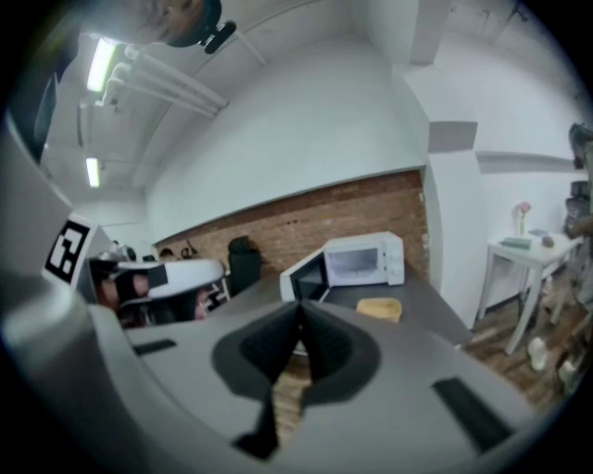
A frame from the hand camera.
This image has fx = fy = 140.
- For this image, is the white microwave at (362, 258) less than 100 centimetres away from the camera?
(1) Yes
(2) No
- 1
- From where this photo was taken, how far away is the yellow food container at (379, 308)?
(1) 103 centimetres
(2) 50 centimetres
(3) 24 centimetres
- 2
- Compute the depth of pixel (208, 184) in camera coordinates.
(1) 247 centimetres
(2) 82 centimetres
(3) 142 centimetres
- 3
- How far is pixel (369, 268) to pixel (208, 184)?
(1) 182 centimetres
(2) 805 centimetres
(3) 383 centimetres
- 1
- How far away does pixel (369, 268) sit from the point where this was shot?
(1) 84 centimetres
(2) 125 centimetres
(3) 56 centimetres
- 1
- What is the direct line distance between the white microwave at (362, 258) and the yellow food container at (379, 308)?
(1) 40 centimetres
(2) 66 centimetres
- 1
